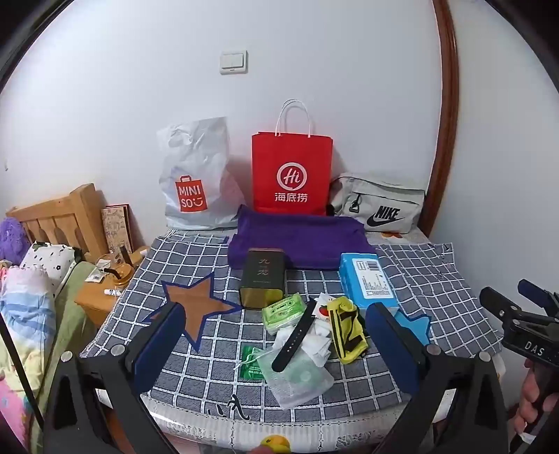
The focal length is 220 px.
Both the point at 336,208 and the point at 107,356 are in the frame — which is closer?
the point at 107,356

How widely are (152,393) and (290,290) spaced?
13.18 inches

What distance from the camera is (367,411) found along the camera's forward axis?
22.4 cm

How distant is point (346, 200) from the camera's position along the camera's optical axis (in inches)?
25.54

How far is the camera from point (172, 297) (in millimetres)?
402

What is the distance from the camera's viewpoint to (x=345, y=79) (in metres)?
0.52

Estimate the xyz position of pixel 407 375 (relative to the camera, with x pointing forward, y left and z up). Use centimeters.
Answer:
(6.1, -5.2, -5.3)

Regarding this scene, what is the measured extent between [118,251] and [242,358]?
0.69 meters

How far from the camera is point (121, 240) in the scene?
30.03 inches

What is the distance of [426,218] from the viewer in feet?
2.51

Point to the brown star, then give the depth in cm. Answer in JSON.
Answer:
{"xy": [196, 307], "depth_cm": 38.8}

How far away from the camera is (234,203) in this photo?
23.60 inches

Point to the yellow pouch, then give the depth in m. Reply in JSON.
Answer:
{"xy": [348, 328], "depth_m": 0.303}

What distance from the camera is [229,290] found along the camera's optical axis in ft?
1.42

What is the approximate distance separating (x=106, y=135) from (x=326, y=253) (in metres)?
0.93

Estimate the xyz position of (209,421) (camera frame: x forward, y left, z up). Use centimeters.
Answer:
(21.1, 9.3, -25.0)

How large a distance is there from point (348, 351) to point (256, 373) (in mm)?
144

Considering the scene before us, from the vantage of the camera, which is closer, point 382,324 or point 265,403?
point 382,324

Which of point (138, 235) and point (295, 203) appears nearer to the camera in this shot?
point (295, 203)
